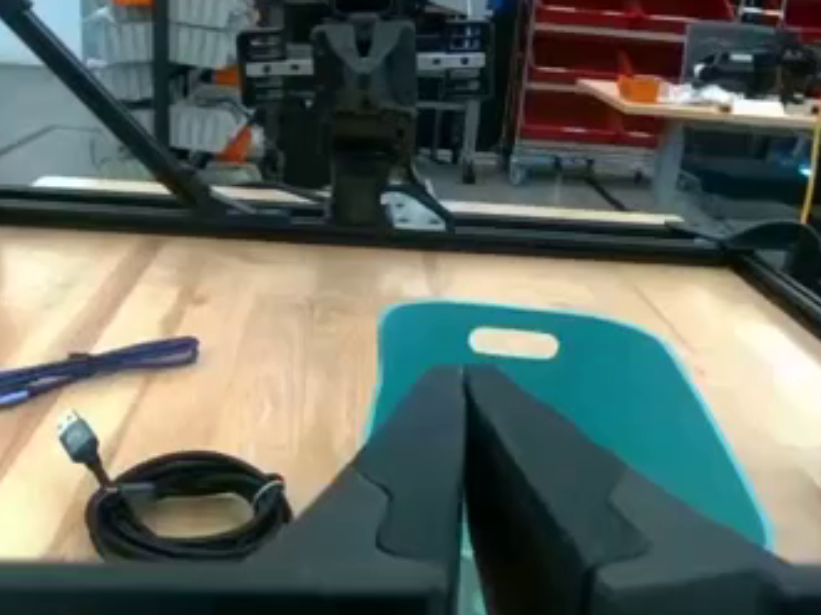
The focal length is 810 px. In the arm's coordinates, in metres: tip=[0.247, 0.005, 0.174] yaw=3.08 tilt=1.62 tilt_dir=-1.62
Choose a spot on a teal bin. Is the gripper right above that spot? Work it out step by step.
Teal bin: pixel (610, 379)
Spot straight below the gripper: below the picture
Gap right in the picture: about 0.116 m
Gap up in the picture: about 0.282 m
Picture right, in the arm's axes = (cos(yaw), sin(yaw)) = (cos(3.08), sin(3.08)) = (-0.998, 0.062)
Picture up, in the arm's axes = (-sin(yaw), cos(yaw)) = (-0.062, -0.998)
Move = gap right * picture right + gap up * picture up = 0.116 * (-0.998, 0.062) + 0.282 * (-0.062, -0.998) = (-0.133, -0.274) m
Target = tip + move = (0.247, 0.005) + (-0.133, -0.274) = (0.114, -0.269) m
Length of the move = sqrt((-0.133)^2 + (-0.274)^2) = 0.305 m
Lined up (within 0.02 m)? 0.305 >= 0.02, so no
